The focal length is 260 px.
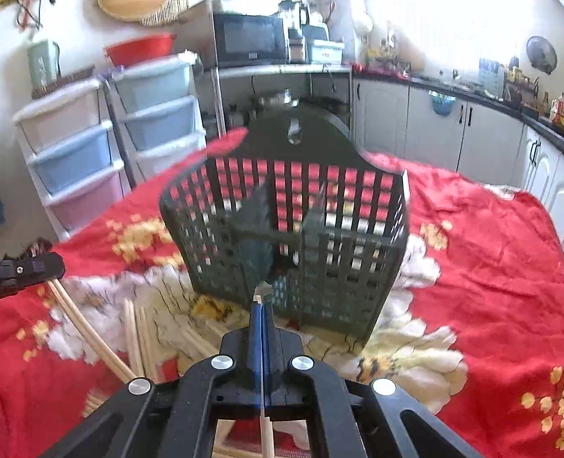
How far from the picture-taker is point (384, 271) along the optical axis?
0.494 ft

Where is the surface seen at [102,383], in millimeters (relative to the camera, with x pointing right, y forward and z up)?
(-153, 158, -132)

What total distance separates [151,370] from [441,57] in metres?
2.487

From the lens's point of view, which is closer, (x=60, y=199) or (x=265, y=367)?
(x=265, y=367)

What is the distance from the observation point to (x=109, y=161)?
0.790 metres

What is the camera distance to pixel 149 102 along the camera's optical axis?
2.579ft

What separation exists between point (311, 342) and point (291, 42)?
148.6cm

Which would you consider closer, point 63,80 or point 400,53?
point 63,80

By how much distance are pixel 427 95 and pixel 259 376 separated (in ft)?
6.068

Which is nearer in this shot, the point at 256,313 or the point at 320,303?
the point at 256,313

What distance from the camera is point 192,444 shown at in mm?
40

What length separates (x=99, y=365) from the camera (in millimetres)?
172

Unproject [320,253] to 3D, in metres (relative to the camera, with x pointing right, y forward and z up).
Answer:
(0.024, 0.162, -0.015)

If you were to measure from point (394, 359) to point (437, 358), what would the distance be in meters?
0.037

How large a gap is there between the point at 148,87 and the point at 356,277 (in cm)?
95.0

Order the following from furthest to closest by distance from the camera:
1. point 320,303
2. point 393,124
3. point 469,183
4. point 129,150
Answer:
point 393,124 → point 129,150 → point 469,183 → point 320,303

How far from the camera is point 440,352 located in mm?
163

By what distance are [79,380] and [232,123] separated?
1.363 metres

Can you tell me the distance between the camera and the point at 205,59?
36.15 inches

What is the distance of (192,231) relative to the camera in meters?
0.196

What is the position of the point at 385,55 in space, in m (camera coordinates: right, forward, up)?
(0.875, 1.686, 1.429)

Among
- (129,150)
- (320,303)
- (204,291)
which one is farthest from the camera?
(129,150)

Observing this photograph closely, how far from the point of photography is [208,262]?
214mm
